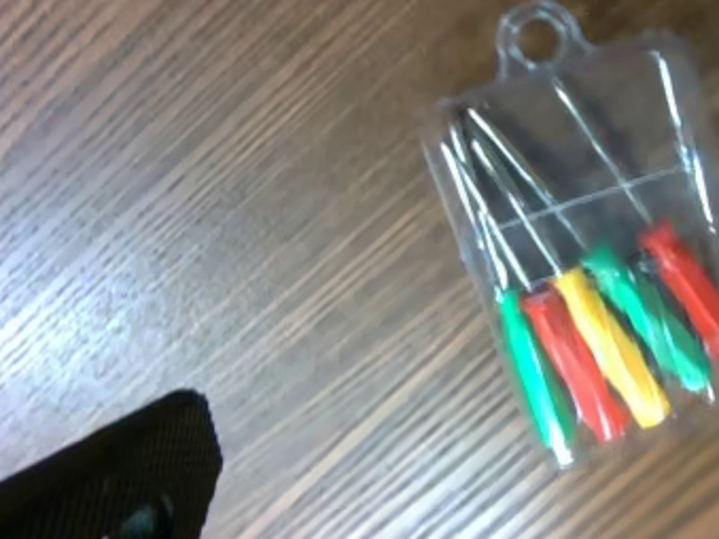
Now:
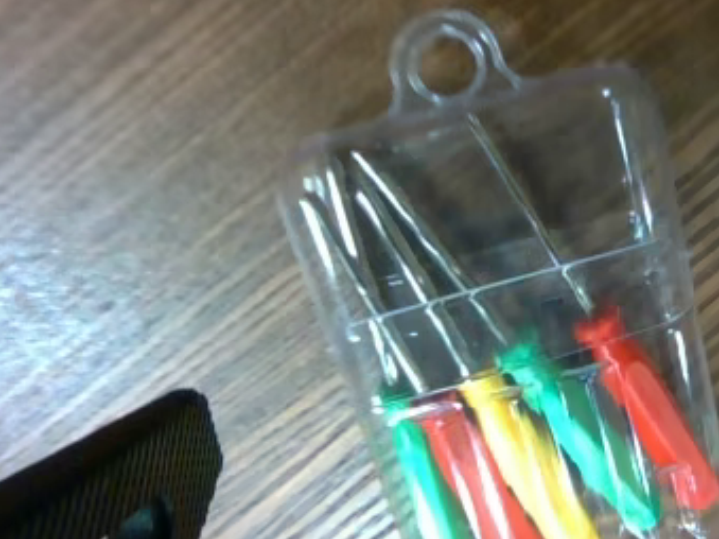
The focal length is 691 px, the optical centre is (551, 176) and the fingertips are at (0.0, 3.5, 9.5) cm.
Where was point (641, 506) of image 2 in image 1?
[695, 370]
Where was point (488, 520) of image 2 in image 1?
[580, 382]
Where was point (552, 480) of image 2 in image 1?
[627, 351]
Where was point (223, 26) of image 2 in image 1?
[369, 20]
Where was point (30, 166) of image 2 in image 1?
[230, 135]
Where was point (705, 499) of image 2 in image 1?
out of view
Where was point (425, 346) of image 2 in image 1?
[527, 252]
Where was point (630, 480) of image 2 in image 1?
[686, 352]
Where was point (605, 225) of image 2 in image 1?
[657, 158]
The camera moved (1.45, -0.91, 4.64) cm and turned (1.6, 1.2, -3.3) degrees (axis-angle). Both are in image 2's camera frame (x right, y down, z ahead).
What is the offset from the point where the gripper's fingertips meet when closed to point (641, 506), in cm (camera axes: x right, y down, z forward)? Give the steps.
In image 1: (695, 370)
Lens distortion: small
Corrected for the turn = (695, 370) rotated by (-1.6, -1.2, 3.3) degrees = (669, 398)
Shift in y = 398 − 506 = -108 px
Pixels from centre = 398 − 176 = 222 px
Depth = (focal length × move down − pixels from centre × move ahead) / shift = (691 × (-0.91) − 222 × 4.64) / (-108) = (-628.81 − 1030.08) / (-108) = -1658.89 / (-108) = 15.4 cm
Right of the camera = (x − centre x) × depth / focal length = (641 − 551) × 15.4 / 691 = 2.0 cm
Down from the camera = (y − centre y) × depth / focal length = (506 − 176) × 15.4 / 691 = 7.4 cm
From the fingertips = (right, down, depth) − fingertips = (2.0, 7.4, 15.4) − (0.0, 3.5, 9.5) = (2.0, 3.9, 5.9) cm
If I closed now, would that point be between the fingertips? no
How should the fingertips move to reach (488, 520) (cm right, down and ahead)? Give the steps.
In image 1: (580, 382)
Lens distortion: small
Corrected for the turn = (580, 382) rotated by (-1.6, -1.2, 3.3) degrees = (553, 404)
Shift in y = 404 − 520 = -116 px
Pixels from centre = 404 − 176 = 228 px
Depth = (focal length × move down − pixels from centre × move ahead) / shift = (691 × (-0.91) − 228 × 4.64) / (-116) = (-628.81 − 1057.92) / (-116) = -1686.73 / (-116) = 14.5 cm
Right of the camera = (x − centre x) × depth / focal length = (488 − 551) × 14.5 / 691 = -1.3 cm
Down from the camera = (y − centre y) × depth / focal length = (520 − 176) × 14.5 / 691 = 7.2 cm
From the fingertips = (right, down, depth) − fingertips = (-1.3, 7.2, 14.5) − (0.0, 3.5, 9.5) = (-1.3, 3.7, 5.0) cm
If I closed now, would that point be between the fingertips? no
